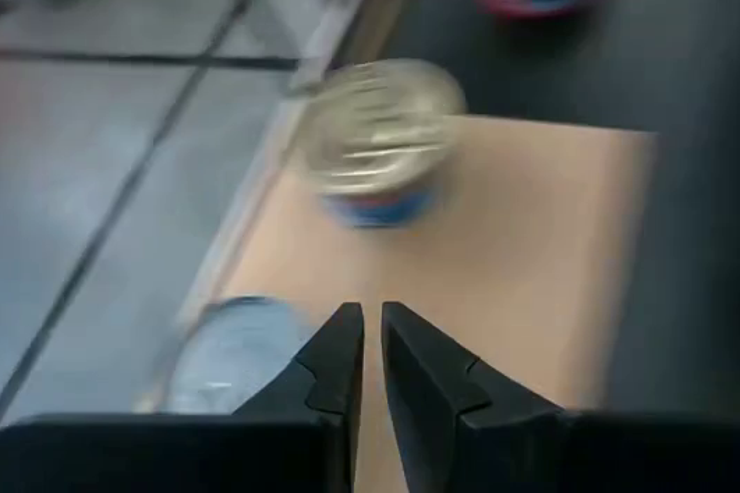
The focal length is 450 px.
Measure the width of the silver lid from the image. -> 7.6cm, roughly.
